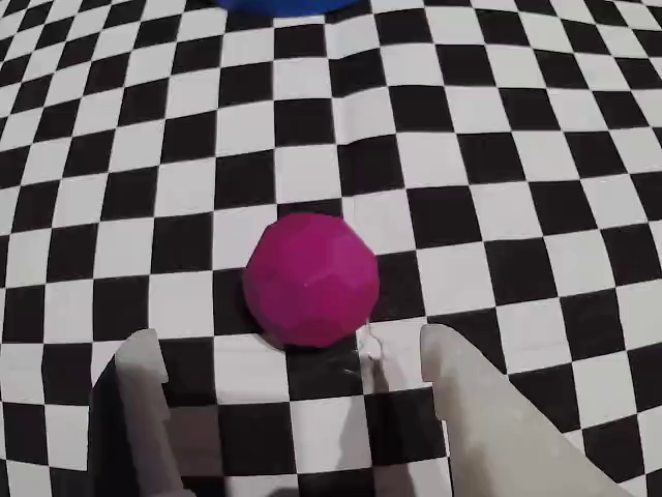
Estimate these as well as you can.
The pink ball less wide than 2 inches? Reply YES or NO.
YES.

Find the depth of the pink ball. Answer in inches. Round it. Just the number.
5

